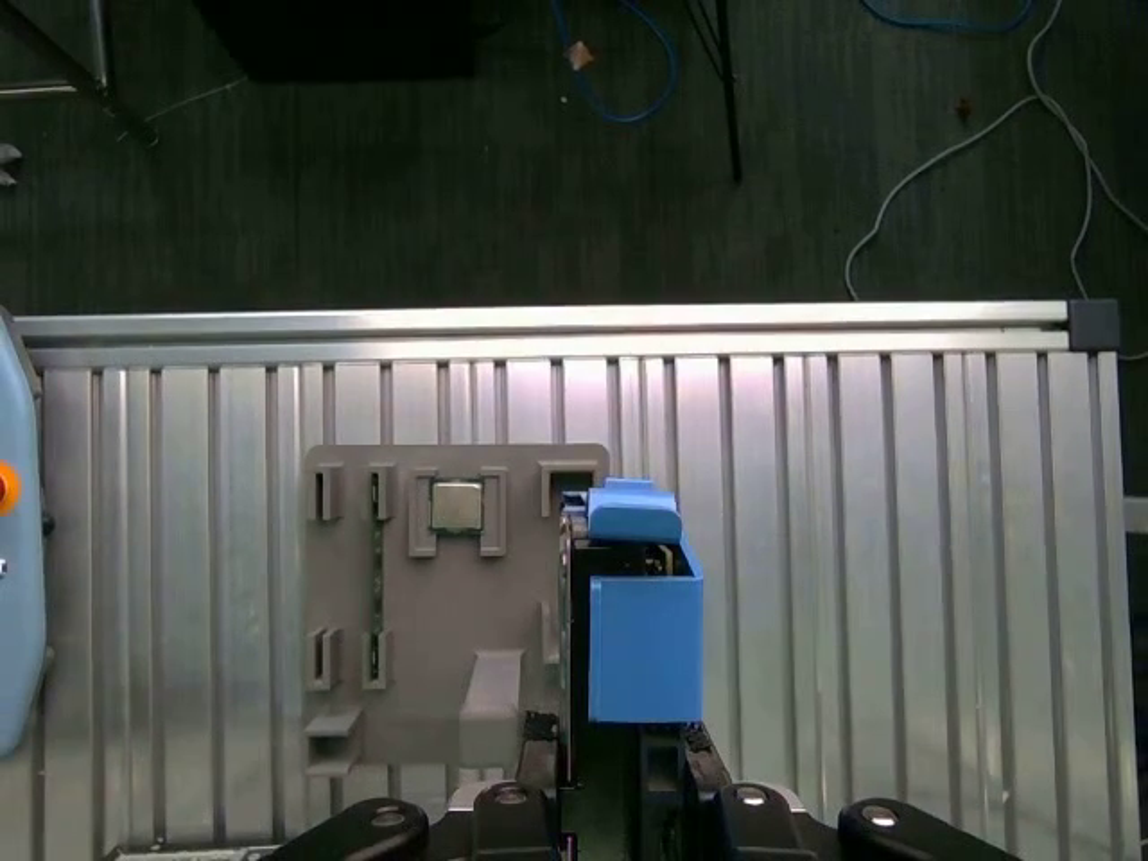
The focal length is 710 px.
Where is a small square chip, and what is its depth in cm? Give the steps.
Pixel: (458, 508)
Edges: (456, 479), (456, 533)
Apparent size = 533 - 479 = 54 px
Actual size ~ 3.6 cm
Depth = focal length * actual size / apparent size = 710 * 3.6 / 54 = 47.3 cm
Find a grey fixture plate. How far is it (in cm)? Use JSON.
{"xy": [451, 612], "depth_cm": 48.1}
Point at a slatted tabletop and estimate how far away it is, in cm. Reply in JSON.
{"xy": [897, 540], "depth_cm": 50.8}
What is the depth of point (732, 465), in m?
0.504
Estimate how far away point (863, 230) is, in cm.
136.7
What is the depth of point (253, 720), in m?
0.481
